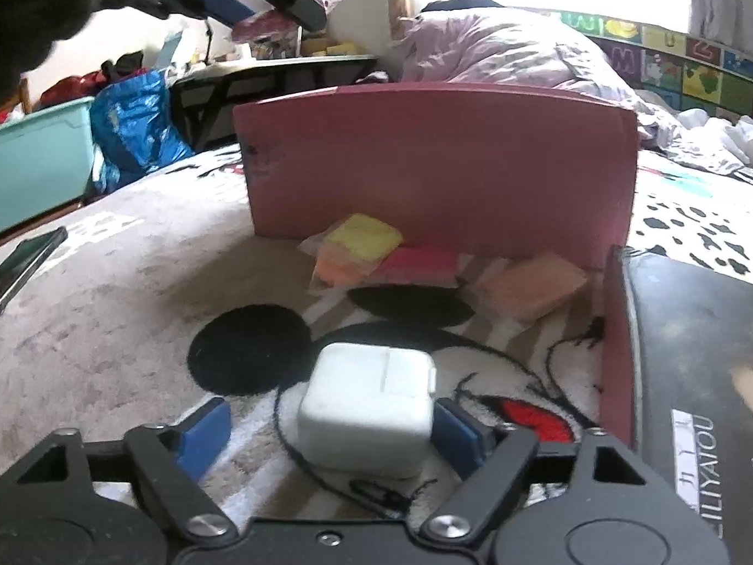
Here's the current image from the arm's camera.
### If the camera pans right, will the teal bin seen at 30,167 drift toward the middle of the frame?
no

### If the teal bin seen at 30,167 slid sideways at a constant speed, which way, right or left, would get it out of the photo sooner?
left

